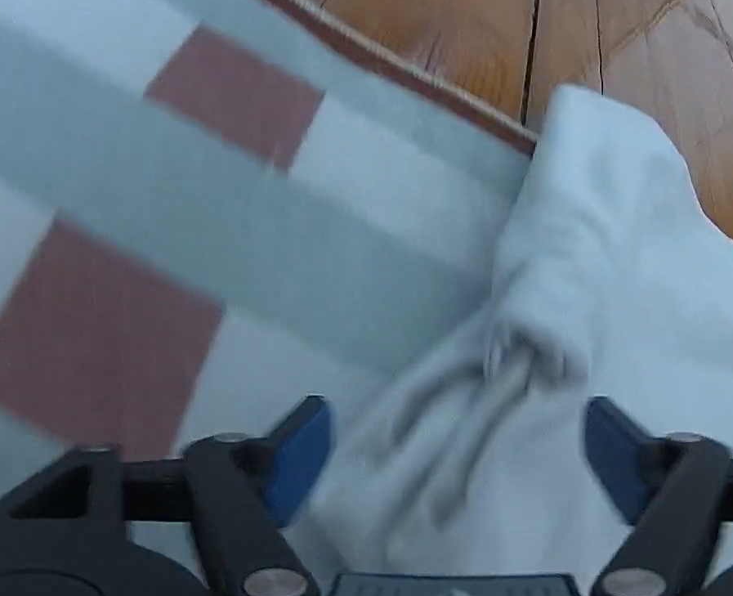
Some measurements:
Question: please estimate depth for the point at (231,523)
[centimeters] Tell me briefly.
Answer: The depth of the point at (231,523) is 7.7 centimeters.

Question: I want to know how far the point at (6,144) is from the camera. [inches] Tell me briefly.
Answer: The depth of the point at (6,144) is 7.1 inches.

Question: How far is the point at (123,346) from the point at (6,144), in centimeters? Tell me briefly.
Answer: Between the point at (123,346) and the point at (6,144), the distance is 8.4 centimeters.

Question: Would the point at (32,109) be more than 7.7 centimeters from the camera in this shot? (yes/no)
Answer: Yes.

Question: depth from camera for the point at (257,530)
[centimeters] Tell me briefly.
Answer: From where the picture was taken, the point at (257,530) is about 7.6 centimeters away.

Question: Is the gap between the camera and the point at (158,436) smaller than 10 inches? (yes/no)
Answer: Yes.

